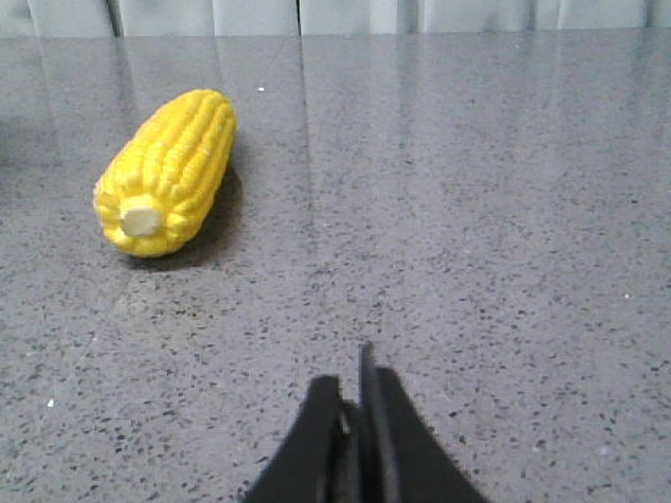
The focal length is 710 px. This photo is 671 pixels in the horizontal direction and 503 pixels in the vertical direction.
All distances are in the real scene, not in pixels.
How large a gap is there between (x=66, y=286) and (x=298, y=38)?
486mm

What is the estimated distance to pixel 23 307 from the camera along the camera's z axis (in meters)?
0.295

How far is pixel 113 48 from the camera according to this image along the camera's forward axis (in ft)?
2.342

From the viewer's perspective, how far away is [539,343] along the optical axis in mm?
260

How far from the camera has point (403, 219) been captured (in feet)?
1.156

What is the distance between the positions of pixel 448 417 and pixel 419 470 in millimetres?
150

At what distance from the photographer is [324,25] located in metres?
0.739

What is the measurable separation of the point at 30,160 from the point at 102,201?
0.169m

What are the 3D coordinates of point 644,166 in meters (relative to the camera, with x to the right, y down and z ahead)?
(0.175, -0.048, 0.400)

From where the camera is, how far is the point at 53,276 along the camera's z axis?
0.317 meters

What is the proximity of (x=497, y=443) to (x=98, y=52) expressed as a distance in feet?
2.003

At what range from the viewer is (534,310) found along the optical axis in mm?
278

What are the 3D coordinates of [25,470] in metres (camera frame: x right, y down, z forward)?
(-0.093, 0.065, 0.216)

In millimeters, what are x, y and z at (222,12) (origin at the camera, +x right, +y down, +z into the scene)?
(-118, -250, 739)

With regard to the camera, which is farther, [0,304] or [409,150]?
[409,150]

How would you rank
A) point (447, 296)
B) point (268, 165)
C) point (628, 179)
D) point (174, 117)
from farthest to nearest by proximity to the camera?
point (268, 165) > point (628, 179) > point (174, 117) > point (447, 296)

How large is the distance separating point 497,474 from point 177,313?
0.464 ft

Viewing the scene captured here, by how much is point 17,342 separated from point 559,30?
61.9cm

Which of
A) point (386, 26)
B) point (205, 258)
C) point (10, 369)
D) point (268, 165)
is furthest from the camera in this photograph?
point (386, 26)

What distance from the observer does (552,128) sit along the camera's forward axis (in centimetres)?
46.1

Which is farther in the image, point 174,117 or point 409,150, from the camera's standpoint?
point 409,150

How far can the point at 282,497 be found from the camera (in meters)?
0.079
